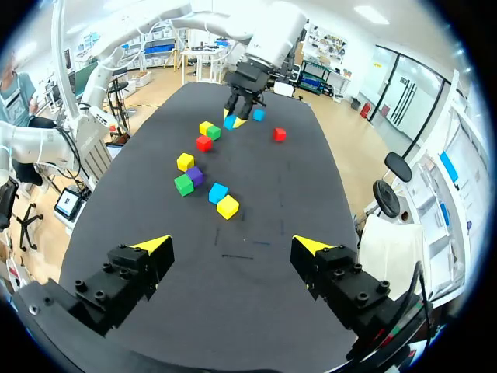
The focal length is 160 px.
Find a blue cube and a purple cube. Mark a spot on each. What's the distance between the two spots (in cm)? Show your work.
Blue cube: pixel (218, 192), depth ~ 32.4 cm
Purple cube: pixel (194, 172), depth ~ 34.4 cm
Difference across the image ~ 6.8 cm
Depth difference = 34.4 - 32.4 = 2.0 cm
Distance = sqrt(difference across the image**2 + depth difference**2) = sqrt(6.8**2 + 2.0**2) = 7.1 cm
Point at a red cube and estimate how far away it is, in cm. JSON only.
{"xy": [204, 143], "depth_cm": 41.0}
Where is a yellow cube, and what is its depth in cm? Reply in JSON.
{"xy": [228, 206], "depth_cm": 30.7}
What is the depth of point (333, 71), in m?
2.991
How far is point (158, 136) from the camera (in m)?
0.452
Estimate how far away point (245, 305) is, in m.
0.223
